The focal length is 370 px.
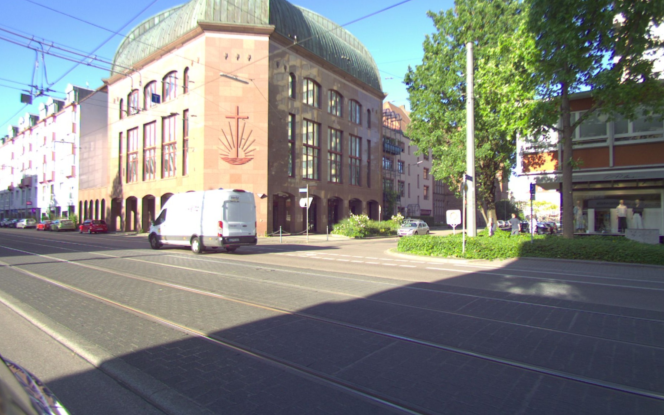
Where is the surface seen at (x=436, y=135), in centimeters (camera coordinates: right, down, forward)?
(765, -511, 2709)

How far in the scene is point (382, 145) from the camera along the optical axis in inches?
1765

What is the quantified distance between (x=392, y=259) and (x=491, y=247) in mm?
3877

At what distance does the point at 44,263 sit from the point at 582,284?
603 inches

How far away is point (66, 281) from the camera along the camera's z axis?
825 centimetres

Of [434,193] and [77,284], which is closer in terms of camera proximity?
[77,284]

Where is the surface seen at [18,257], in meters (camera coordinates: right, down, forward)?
(-11.32, 1.75, 13.40)

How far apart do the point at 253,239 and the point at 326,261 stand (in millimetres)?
3291

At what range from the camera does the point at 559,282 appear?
29.7 ft

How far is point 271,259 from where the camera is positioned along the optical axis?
1417 cm

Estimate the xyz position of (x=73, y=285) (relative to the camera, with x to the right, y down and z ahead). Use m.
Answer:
(-5.42, 1.58, 7.79)

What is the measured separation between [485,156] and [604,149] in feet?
26.1

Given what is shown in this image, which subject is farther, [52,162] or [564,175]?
[52,162]

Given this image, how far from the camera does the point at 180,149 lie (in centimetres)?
3142

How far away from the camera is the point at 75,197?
156 feet

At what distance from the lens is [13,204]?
70618mm

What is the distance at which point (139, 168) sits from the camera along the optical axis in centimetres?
3627

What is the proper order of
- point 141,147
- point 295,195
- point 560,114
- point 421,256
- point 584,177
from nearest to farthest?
point 421,256 → point 560,114 → point 584,177 → point 295,195 → point 141,147

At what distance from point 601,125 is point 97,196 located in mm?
47335

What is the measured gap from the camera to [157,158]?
33.8m

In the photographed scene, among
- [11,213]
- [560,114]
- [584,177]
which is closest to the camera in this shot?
[560,114]

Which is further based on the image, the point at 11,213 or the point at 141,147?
the point at 11,213

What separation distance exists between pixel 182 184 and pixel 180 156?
2.35 metres
